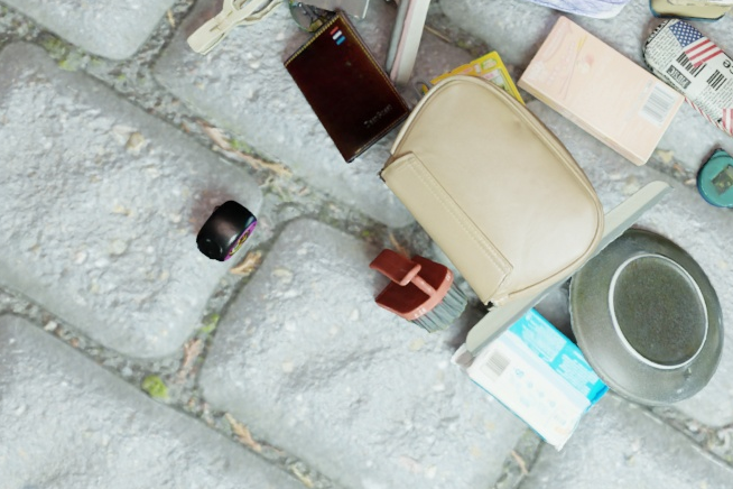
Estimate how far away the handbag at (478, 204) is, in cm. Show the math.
Edges: (428, 91), (573, 269)
Real span across the line of sight ≈ 20.8 cm
Span in pixels = √((573 − 428)² + (269 − 91)²) = 230 px
Focal length ≈ 1030 px
Distance = focal length × real span ÷ span in pixels = 1030 × 20.8 ÷ 230 = 93.1 cm
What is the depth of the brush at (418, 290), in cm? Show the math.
Edges: (370, 263), (463, 311)
Real span across the line of sight ≈ 9.6 cm
Span in pixels = √((463 − 370)² + (311 − 263)²) = 105 px
Distance = focal length × real span ÷ span in pixels = 1030 × 9.6 ÷ 105 = 94.2 cm
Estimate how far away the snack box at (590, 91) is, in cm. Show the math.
Edges: (537, 49), (664, 133)
Real span across the line of sight ≈ 15.9 cm
Span in pixels = √((664 − 537)² + (133 − 49)²) = 152 px
Distance = focal length × real span ÷ span in pixels = 1030 × 15.9 ÷ 152 = 107.7 cm
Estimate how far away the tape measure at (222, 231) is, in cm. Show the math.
Edges: (244, 205), (206, 256)
Real span across the line of sight ≈ 6.0 cm
Span in pixels = √((244 − 206)² + (256 − 205)²) = 64 px
Distance = focal length × real span ÷ span in pixels = 1030 × 6.0 ÷ 64 = 96.6 cm
